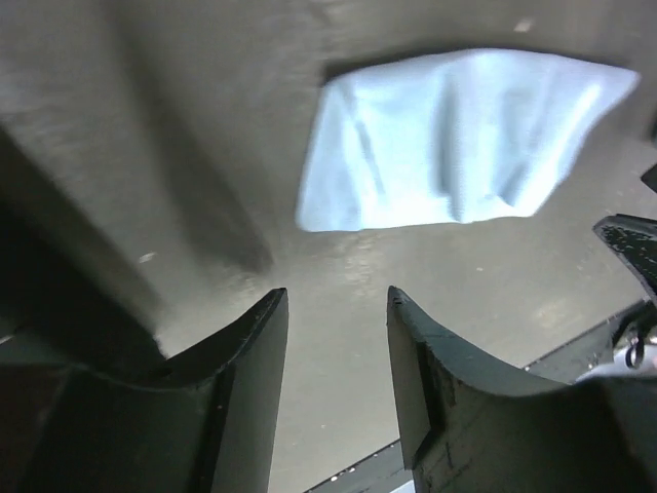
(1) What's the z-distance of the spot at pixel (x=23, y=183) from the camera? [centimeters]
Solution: approx. 9.7 centimeters
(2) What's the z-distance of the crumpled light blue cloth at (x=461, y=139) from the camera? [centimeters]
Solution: approx. 15.1 centimeters
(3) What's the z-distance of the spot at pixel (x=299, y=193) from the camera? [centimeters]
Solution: approx. 13.5 centimeters
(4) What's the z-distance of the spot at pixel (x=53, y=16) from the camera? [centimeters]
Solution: approx. 8.1 centimeters
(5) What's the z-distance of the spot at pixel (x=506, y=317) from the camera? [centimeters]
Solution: approx. 28.2 centimeters
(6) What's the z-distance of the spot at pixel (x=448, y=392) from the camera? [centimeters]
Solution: approx. 6.6 centimeters
